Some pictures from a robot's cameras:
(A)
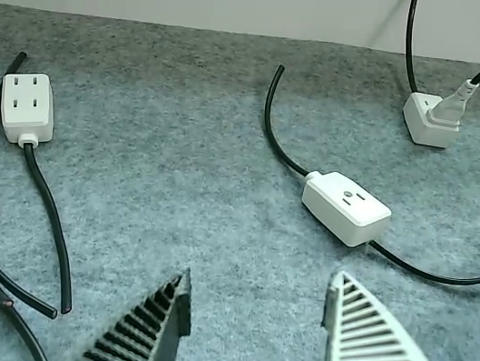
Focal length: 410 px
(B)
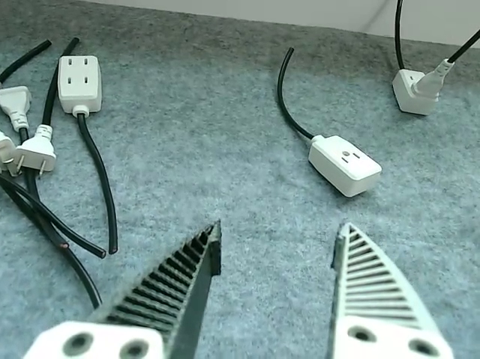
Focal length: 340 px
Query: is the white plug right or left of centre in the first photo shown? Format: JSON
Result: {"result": "right"}
